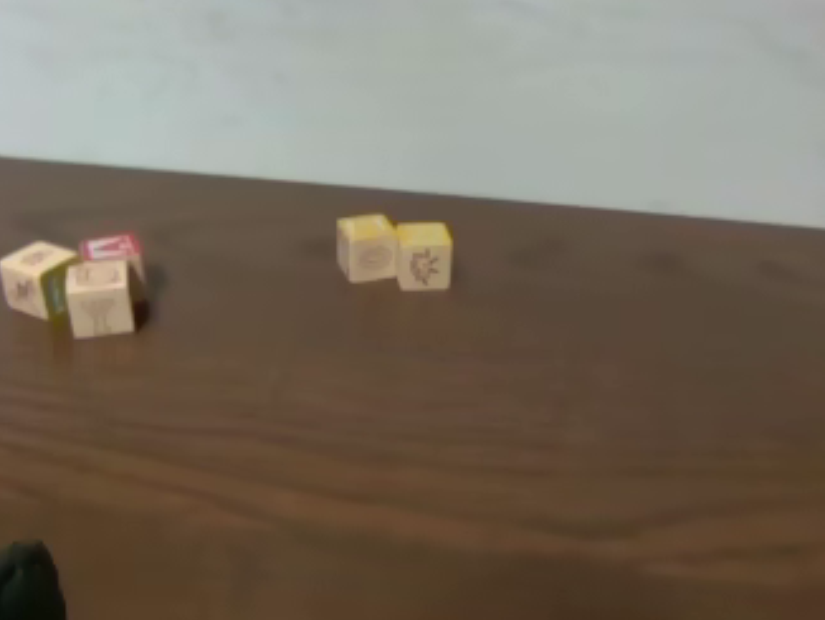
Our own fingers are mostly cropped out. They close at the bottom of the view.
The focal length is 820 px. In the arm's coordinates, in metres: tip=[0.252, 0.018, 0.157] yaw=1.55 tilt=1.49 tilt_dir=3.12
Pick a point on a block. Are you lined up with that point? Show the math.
Block: at (34, 269)
Going straight down, the gripper lands: below the picture
Offset right in the picture: about -0.216 m
Offset up in the picture: about 0.315 m
Picture right, in the arm's axes = (cos(yaw), sin(yaw)) = (cos(1.55), sin(1.55)) = (0.021, 1.000)
Picture up, in the arm's axes = (-sin(yaw), cos(yaw)) = (-1.000, 0.021)
Move = offset right * picture right + offset up * picture up = -0.216 * (0.021, 1.000) + 0.315 * (-1.000, 0.021) = (-0.320, -0.209) m
New position = tip + move = (0.252, 0.018) + (-0.320, -0.209) = (-0.068, -0.191) m
Distance to move = sqrt((-0.320)^2 + (-0.209)^2) = 0.382 m
Lined up (within 0.02 m)? 0.382 >= 0.02, so no
